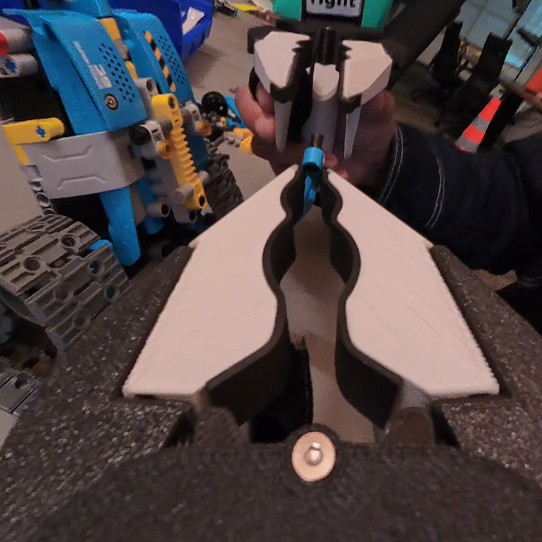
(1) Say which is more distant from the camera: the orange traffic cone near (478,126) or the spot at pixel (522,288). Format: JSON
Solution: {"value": "orange traffic cone near (478,126)"}
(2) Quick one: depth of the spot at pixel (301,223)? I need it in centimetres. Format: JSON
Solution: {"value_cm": 37.0}
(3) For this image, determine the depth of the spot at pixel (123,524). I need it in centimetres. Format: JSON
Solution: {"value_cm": 5.4}
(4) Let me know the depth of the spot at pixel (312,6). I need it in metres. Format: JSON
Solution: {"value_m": 0.243}
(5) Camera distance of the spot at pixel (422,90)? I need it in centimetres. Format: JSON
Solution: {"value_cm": 439.3}
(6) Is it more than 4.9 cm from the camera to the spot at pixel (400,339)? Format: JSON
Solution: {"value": true}
